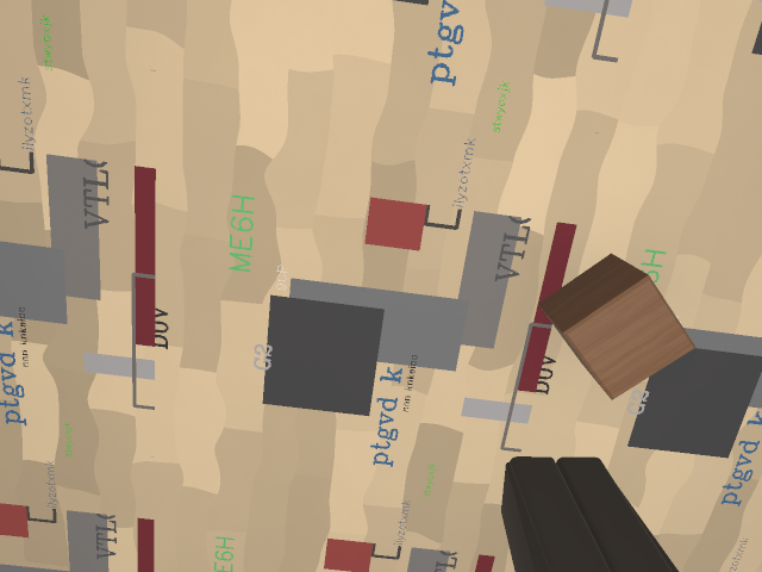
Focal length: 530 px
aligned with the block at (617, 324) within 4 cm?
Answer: no
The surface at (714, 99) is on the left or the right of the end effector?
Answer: right
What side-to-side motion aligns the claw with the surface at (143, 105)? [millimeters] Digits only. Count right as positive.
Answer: -128
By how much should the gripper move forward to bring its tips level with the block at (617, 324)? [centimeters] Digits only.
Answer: 11
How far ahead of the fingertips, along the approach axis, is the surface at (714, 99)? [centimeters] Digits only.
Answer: 15
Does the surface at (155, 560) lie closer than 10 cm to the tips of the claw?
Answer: no
